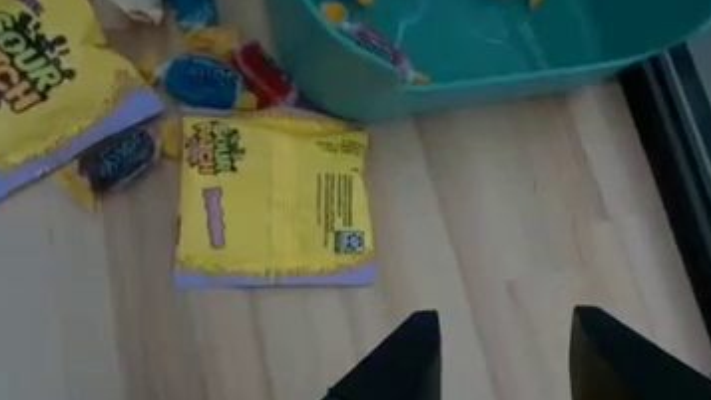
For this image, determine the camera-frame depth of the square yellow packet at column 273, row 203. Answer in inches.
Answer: 10.5 in
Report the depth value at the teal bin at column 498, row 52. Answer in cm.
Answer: 34.0 cm
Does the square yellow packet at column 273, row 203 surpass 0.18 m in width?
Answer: no
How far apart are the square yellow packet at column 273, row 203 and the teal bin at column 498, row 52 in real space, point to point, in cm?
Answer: 14.9 cm
